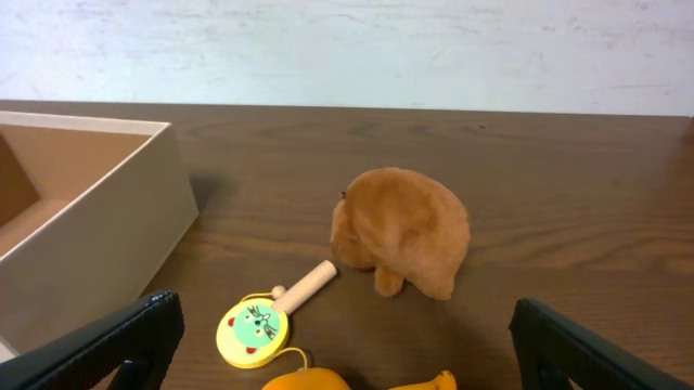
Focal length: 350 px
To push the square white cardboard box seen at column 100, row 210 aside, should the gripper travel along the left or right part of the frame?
left
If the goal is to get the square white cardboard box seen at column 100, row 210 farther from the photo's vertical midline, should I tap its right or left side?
right
